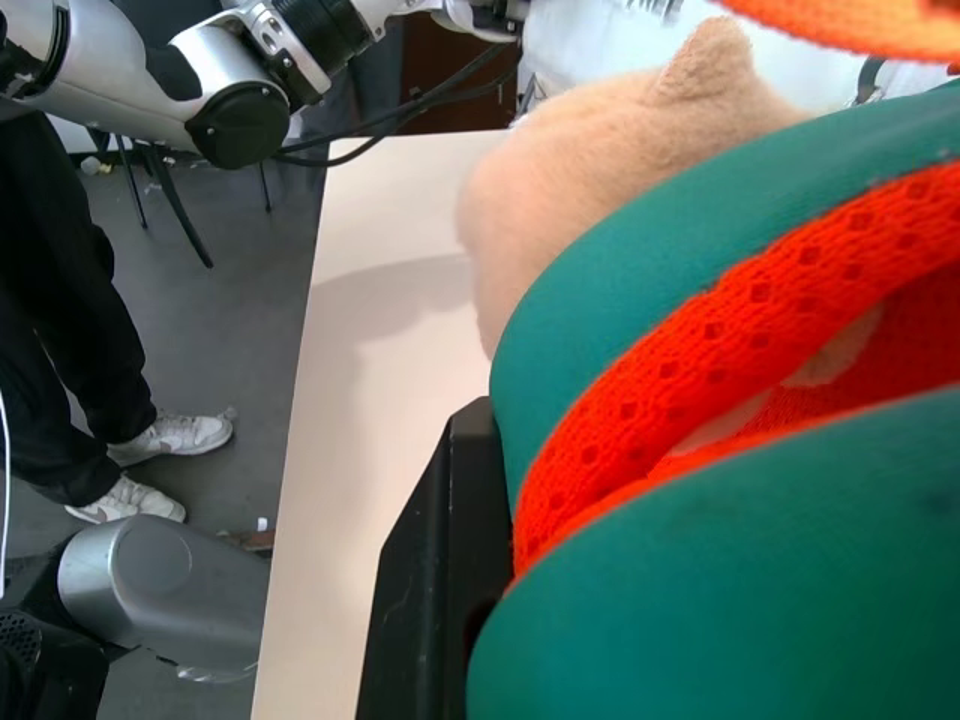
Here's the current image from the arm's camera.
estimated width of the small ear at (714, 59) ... 1 cm
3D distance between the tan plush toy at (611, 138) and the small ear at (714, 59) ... 2 cm
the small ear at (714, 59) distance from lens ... 10 cm
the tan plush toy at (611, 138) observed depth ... 10 cm
